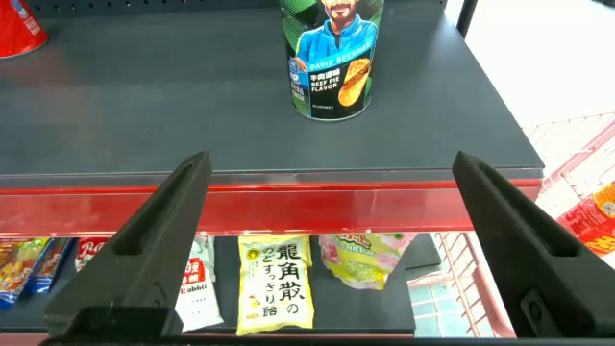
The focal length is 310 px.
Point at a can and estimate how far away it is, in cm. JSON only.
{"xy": [330, 27], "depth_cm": 18.6}
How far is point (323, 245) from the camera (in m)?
0.56
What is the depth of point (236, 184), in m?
0.21
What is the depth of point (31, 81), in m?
0.30
